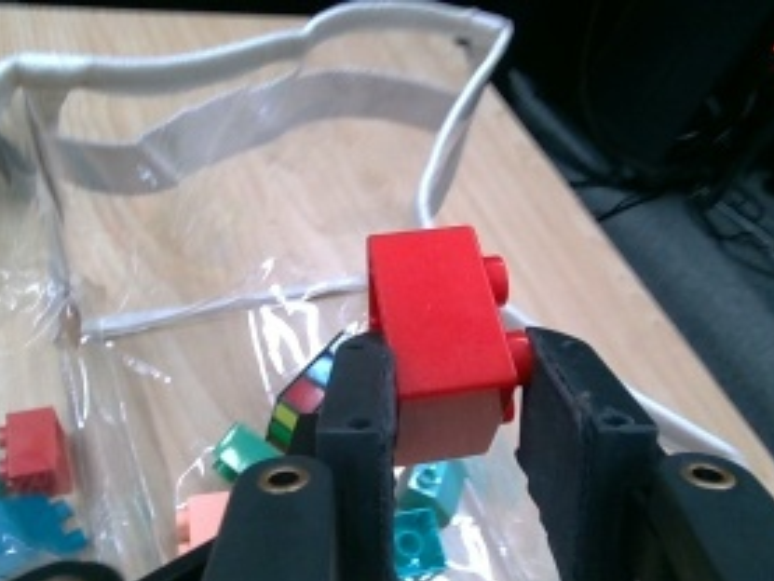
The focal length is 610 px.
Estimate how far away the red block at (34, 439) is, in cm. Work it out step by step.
Physical size ≈ 3.6 cm
Edge pixels: (34, 409), (34, 490)
Size in the image = 490 - 409 = 81 px
Distance = focal length × physical size / size in the image = 610 × 3.6 / 81 = 27.1 cm
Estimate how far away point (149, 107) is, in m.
0.45
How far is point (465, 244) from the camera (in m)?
0.10
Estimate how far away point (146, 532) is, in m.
0.29
